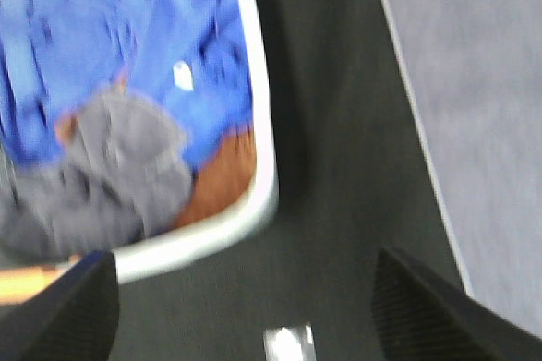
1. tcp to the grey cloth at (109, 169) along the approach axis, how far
28.4 centimetres along the approach axis.
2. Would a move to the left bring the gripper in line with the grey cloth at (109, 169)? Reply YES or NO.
YES
